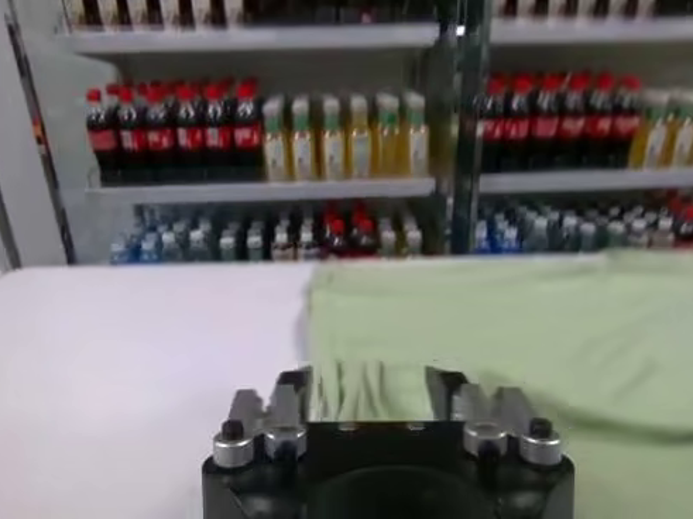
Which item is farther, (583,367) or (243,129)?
(243,129)

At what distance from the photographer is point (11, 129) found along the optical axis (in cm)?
176.3

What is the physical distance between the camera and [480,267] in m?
0.497

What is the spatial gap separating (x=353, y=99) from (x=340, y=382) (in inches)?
39.97

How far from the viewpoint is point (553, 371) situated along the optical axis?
34.8 centimetres

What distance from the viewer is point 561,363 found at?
357 mm

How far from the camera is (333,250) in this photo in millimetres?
1274

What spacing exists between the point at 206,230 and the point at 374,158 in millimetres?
511

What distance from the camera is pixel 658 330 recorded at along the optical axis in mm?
392

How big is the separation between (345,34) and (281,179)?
15.06 inches

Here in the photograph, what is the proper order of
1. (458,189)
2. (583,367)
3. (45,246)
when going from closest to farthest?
(583,367)
(458,189)
(45,246)

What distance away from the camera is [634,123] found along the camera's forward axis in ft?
3.996

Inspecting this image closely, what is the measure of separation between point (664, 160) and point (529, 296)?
110.0cm

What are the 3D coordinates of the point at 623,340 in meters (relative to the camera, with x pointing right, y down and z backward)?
(0.227, 0.067, -0.381)

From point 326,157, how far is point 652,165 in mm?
878

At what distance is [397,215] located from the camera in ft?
4.717

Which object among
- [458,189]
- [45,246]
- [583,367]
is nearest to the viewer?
[583,367]

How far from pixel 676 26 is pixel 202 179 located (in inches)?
48.76

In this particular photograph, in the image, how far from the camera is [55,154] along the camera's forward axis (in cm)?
112.3

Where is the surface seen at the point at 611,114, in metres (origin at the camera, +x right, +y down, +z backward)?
(0.691, -0.376, -1.214)

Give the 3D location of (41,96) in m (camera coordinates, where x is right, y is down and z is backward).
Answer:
(-0.711, -0.379, -1.077)

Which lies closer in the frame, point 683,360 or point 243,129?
point 683,360

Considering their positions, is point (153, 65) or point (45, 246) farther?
point (45, 246)
